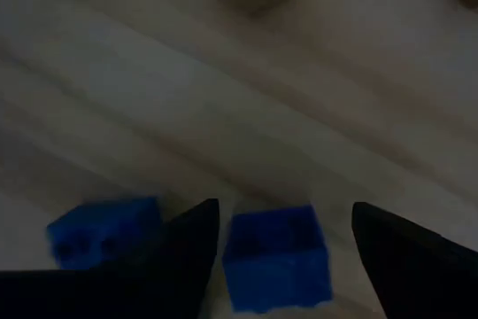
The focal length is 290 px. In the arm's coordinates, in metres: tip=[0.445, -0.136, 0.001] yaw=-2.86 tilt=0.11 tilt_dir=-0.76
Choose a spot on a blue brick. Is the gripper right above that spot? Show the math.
Blue brick: at (277, 252)
Where the gripper would land: (289, 209)
Gap right in the image ≈ -0.004 m
Gap up in the image ≈ -0.003 m
Image right, in the arm's axes = (cos(yaw), sin(yaw)) = (cos(-2.86), sin(-2.86)) = (-0.961, -0.278)
Image up, in the arm's axes = (-sin(yaw), cos(yaw)) = (0.278, -0.961)
Move = gap right × image right + gap up × image up = -0.004 × (-0.961, -0.278) + (-0.003) × (0.278, -0.961) = (0.003, 0.004) m
Goal = tip + move = (0.445, -0.136) + (0.003, 0.004) = (0.448, -0.132) m
Distance to move = √(0.003² + 0.004²) = 0.005 m
Lined up (within 0.02 m)? 0.005 < 0.02, so yes
